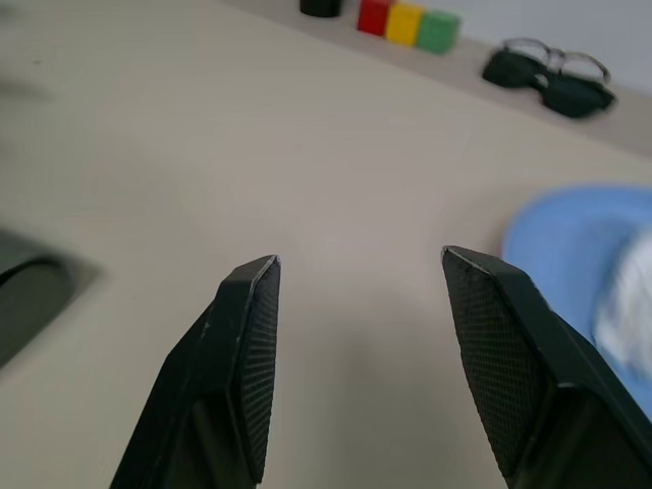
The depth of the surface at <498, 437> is 71mm.
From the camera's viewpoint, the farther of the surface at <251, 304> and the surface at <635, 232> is the surface at <635, 232>.
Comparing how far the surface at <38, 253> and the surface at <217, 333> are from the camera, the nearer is the surface at <217, 333>.
